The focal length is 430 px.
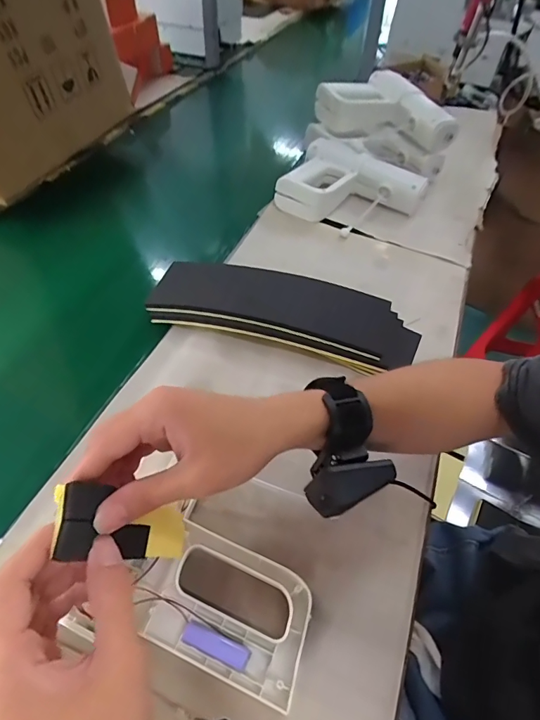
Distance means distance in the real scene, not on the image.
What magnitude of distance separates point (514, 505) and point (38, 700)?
126.2cm

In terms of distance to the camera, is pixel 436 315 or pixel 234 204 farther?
pixel 234 204

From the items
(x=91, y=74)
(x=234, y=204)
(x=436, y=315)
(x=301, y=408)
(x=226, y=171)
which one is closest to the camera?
(x=301, y=408)

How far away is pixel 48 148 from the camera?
697 millimetres

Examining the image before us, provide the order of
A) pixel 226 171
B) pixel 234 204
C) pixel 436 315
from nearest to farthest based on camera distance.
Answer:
pixel 436 315, pixel 226 171, pixel 234 204

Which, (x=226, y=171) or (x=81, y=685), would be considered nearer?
(x=81, y=685)

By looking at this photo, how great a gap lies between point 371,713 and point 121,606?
216mm

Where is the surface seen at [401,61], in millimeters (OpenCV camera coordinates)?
(323, -736, 1058)

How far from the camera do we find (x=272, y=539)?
0.391 meters

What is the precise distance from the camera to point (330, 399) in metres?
0.307

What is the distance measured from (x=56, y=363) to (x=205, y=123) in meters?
0.865

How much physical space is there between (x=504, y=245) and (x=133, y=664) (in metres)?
1.392

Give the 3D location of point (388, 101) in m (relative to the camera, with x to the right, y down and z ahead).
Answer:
(0.211, -0.461, 0.765)

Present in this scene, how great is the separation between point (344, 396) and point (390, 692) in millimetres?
223

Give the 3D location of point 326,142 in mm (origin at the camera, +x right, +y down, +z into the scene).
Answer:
(99, -379, 748)

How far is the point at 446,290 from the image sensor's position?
2.003ft

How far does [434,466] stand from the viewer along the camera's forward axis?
425 millimetres

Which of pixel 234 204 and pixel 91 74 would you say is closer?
pixel 91 74

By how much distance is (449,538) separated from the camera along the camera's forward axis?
49.1cm

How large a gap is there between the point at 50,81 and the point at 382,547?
0.801m

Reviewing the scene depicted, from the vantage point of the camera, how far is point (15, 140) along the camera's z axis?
644 mm

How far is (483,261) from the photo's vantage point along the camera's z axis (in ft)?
4.378

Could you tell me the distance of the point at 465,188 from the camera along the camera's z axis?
0.841 m
